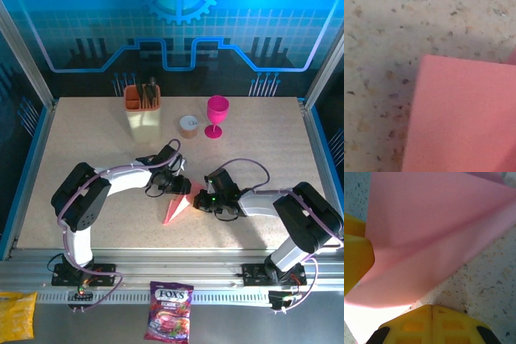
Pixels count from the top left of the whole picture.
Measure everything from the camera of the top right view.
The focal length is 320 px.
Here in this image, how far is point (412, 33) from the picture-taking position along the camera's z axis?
0.10 m

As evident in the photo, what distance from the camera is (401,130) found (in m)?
0.10

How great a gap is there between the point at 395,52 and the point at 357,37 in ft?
0.04

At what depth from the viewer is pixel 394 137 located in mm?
103

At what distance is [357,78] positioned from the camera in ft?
0.32

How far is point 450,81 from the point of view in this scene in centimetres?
10.3

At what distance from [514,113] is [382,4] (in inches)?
2.36

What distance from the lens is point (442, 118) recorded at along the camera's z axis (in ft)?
0.33

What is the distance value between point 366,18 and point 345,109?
2.8 cm

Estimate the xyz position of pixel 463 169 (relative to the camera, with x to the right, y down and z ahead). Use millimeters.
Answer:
(11, 29, 106)

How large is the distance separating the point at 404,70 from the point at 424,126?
0.02 metres

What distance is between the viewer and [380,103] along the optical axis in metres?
0.10

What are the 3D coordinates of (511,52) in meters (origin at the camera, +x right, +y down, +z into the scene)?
(0.031, -0.012, 0.121)

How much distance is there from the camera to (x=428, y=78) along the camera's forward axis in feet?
0.33

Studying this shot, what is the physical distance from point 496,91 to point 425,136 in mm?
31

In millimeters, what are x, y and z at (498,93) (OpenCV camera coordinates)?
(24, 3, 112)

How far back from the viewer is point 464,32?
0.367ft

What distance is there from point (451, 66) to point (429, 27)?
0.050 ft
